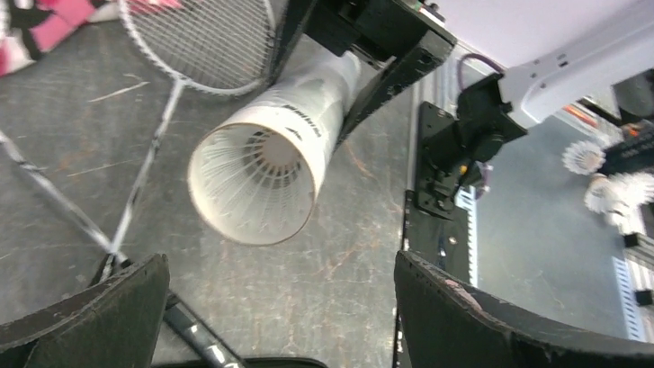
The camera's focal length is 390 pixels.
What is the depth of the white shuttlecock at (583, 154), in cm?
73.5
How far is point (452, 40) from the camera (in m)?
0.24
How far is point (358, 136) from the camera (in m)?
0.56
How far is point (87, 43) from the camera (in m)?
0.44
